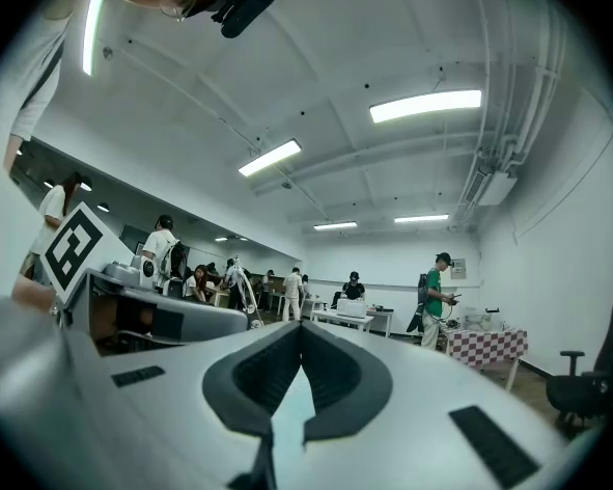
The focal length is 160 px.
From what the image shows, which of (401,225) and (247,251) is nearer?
(401,225)

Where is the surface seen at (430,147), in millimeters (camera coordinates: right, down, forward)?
(1991, -1542, 1909)

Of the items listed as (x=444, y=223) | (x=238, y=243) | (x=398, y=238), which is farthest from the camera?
(x=238, y=243)

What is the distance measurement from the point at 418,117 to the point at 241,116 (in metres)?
2.794

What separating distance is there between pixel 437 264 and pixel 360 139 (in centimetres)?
228.0

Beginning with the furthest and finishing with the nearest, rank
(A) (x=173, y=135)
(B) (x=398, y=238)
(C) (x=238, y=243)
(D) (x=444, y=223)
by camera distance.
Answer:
1. (C) (x=238, y=243)
2. (B) (x=398, y=238)
3. (D) (x=444, y=223)
4. (A) (x=173, y=135)

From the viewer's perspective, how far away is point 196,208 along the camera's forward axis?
8.816 ft

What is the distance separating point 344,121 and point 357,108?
29.6cm

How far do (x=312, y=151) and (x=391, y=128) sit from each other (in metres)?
1.454

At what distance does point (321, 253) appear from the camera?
17.091 ft

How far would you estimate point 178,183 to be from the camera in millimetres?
2331

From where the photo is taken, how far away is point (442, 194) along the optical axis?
8.854ft

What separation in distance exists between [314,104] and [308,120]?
0.310 metres

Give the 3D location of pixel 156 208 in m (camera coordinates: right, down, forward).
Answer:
(-3.673, -0.917, 2.892)

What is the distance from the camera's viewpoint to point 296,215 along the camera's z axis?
15.755 ft

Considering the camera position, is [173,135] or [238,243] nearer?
[173,135]

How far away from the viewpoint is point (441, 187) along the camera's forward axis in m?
2.567

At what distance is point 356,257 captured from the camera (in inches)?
178.42

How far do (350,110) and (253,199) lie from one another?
9.483 feet

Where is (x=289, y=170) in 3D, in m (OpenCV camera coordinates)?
(-0.363, -1.661, 3.317)

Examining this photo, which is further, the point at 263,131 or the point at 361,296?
the point at 361,296

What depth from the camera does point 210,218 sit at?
294.4 cm

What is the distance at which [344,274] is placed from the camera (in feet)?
14.966
